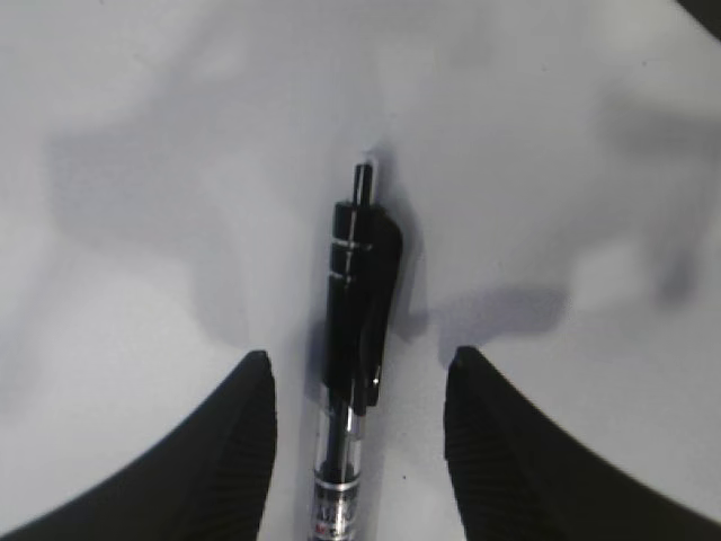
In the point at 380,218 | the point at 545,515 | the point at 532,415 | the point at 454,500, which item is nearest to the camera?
the point at 545,515

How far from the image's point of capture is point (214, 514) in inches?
2.91

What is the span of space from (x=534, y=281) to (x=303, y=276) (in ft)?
0.176

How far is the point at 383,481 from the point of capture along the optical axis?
0.459 feet

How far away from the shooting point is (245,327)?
13.0 centimetres

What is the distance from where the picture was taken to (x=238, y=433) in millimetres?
87

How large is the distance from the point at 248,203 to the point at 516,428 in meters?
0.073

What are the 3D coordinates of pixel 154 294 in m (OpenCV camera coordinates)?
(-0.048, 0.011, 0.128)

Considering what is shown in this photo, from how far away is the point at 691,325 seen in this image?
13.2 centimetres

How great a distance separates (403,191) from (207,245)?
4.6 centimetres

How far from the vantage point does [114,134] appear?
4.72 inches

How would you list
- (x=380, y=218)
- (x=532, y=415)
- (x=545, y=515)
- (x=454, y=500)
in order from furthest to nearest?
(x=454, y=500) > (x=380, y=218) > (x=532, y=415) > (x=545, y=515)

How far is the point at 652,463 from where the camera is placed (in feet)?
0.460

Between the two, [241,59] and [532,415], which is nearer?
[532,415]

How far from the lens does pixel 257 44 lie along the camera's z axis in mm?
117

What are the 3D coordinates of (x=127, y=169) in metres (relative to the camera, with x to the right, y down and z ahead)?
(-0.051, -0.017, 0.122)

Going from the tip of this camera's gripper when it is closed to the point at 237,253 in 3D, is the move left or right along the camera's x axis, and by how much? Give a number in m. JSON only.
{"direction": "left", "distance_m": 0.028}

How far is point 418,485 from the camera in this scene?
0.140 m

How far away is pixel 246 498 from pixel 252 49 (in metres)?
0.087

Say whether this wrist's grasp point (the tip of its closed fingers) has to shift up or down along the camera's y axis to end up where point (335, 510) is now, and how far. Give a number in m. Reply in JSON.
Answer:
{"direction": "down", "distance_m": 0.036}

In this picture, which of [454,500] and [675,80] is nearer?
[675,80]

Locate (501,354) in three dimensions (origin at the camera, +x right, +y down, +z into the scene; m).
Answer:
(0.033, 0.025, 0.133)

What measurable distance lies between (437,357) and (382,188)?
1.69 inches

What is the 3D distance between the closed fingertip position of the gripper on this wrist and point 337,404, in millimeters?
12

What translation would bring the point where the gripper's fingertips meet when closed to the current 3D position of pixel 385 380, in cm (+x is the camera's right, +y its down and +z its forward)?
(0.7, 0.7, 1.3)
